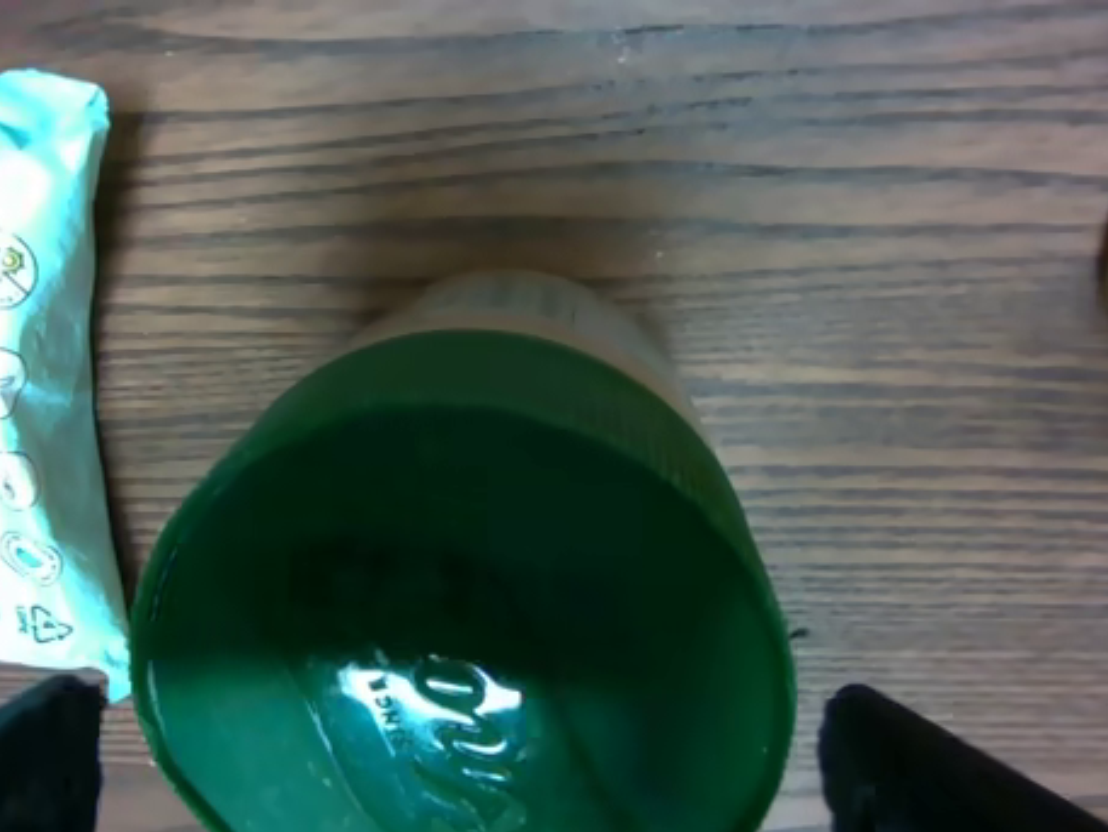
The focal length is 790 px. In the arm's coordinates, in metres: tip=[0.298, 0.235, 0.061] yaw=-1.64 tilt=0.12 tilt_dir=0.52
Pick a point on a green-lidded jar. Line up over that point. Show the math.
Green-lidded jar: at (464, 675)
Going straight down, the gripper lands at: (478, 721)
Gap right in the picture ≈ 0.000 m
Gap up in the picture ≈ 0.019 m
Picture right, in the arm's axes = (cos(yaw), sin(yaw)) = (cos(-1.64), sin(-1.64)) = (-0.069, -0.998)
Picture up, in the arm's axes = (-sin(yaw), cos(yaw)) = (0.998, -0.069)
Move = gap right × picture right + gap up × picture up = 0.000 × (-0.069, -0.998) + 0.019 × (0.998, -0.069) = (0.019, -0.001) m
Goal = tip + move = (0.298, 0.235) + (0.019, -0.001) = (0.317, 0.234) m
Distance to move = √(0.019² + (-0.001)²) = 0.019 m
Lined up before the move (within 0.02 m)? 0.019 < 0.02, so yes
